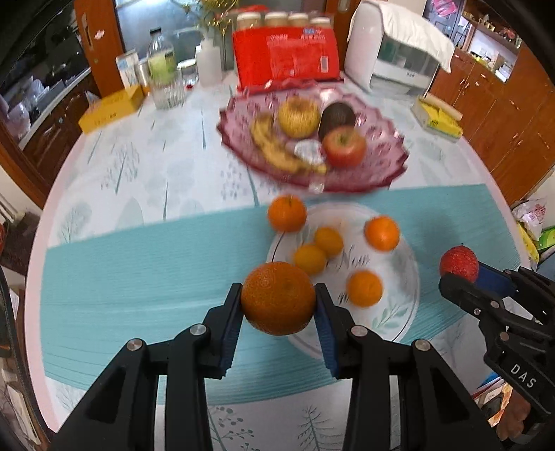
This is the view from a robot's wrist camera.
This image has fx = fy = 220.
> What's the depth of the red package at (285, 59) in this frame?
About 39.3 centimetres.
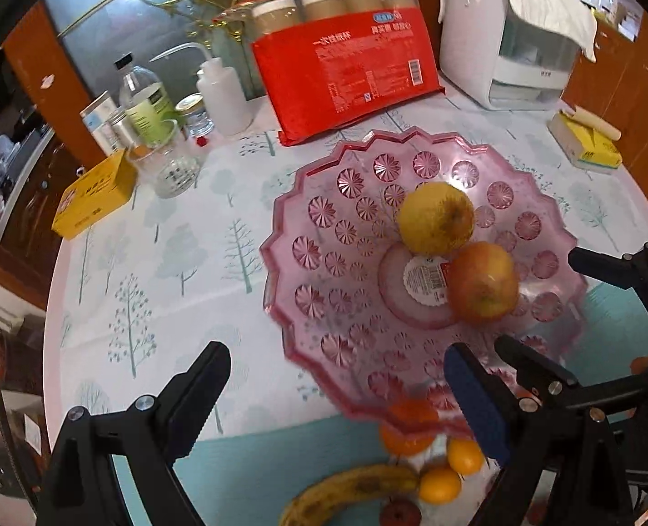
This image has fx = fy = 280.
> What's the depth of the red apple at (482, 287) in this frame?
About 19.0 centimetres.
